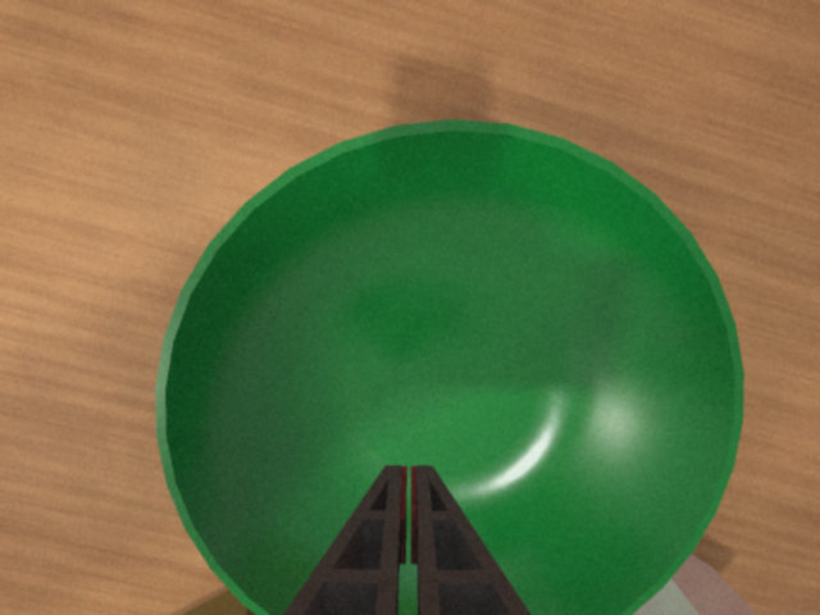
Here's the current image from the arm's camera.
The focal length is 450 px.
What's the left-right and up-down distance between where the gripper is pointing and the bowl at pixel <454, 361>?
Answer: Slide 0.7 inches right and 0.5 inches up.
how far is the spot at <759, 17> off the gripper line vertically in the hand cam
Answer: About 5.5 inches up.
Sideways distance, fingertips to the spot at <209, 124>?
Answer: Just about 2.9 inches left.
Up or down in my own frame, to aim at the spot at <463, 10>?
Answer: Up from the camera's view.
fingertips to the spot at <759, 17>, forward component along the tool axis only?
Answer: 2.9 inches along the approach axis.
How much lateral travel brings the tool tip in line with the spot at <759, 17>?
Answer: Probably 5.0 inches right.
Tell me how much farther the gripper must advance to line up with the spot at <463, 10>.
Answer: 2.8 inches along the approach axis.
